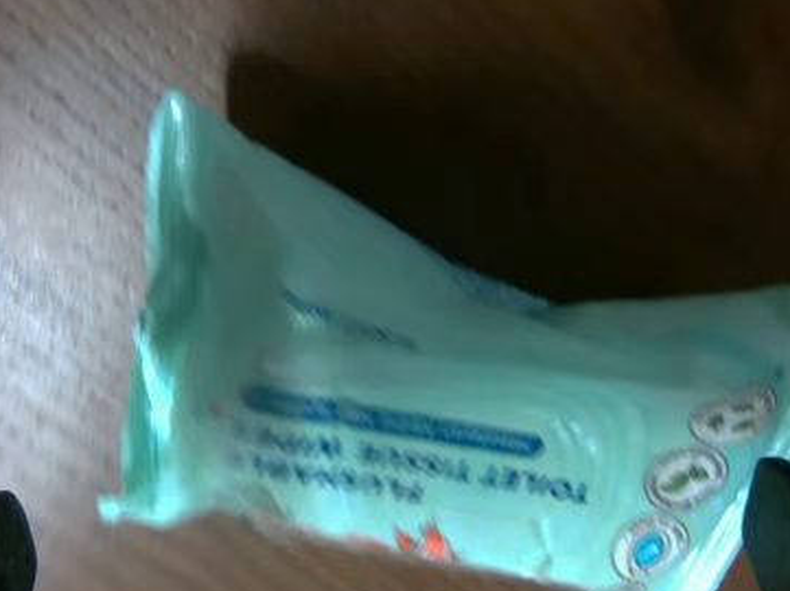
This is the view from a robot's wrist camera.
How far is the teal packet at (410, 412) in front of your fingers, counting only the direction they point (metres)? 0.016
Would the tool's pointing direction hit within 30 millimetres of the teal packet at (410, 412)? yes
